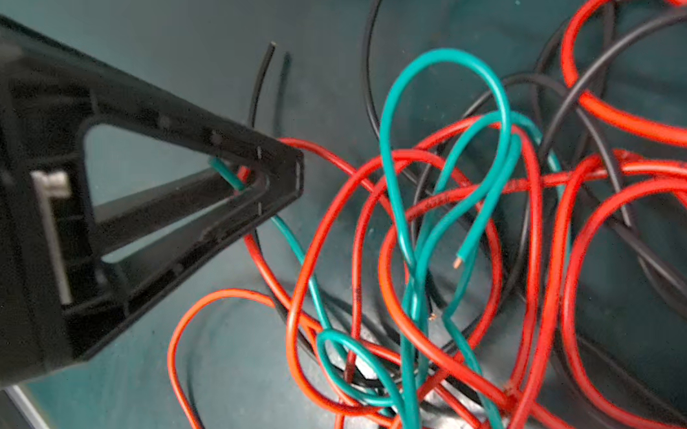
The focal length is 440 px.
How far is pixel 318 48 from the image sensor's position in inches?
7.48

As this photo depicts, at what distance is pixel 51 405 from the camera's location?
0.914 ft

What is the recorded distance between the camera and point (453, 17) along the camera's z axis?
15.8cm

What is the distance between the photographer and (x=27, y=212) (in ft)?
0.30

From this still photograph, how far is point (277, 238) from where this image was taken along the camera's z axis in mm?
193

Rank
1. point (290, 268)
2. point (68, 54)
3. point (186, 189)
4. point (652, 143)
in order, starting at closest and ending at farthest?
point (68, 54), point (652, 143), point (186, 189), point (290, 268)

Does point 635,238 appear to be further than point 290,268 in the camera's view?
No

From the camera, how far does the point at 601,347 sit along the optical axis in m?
0.12

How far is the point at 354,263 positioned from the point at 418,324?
37 mm

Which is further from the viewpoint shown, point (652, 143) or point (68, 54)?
point (652, 143)

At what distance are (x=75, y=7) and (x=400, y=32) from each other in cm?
22.2

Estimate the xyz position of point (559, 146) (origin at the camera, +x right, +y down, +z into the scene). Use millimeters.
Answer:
(69, -20, 133)

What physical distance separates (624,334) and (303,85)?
150 millimetres

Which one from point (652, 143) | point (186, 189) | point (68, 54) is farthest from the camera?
point (186, 189)

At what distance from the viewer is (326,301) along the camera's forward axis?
0.17 metres

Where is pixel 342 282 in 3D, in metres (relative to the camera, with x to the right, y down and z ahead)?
(0.001, 0.026, 0.172)

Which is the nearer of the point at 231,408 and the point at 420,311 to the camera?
the point at 420,311

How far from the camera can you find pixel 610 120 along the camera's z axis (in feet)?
0.34

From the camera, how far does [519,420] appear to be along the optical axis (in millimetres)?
95

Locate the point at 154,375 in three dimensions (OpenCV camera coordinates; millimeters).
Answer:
(-95, 79, 230)

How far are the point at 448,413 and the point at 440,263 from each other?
0.161ft

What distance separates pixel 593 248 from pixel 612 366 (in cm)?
3.3
